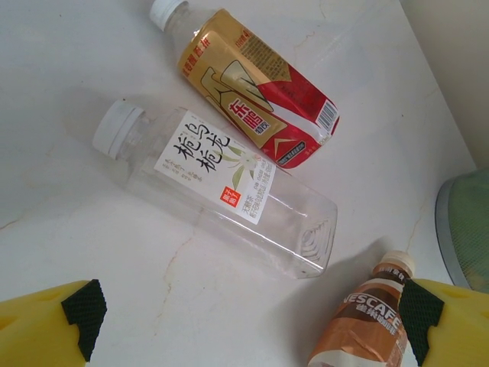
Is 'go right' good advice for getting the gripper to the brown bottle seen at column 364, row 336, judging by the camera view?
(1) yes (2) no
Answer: 1
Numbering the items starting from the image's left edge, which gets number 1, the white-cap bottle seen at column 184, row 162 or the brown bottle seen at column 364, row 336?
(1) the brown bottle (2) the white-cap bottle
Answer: 2
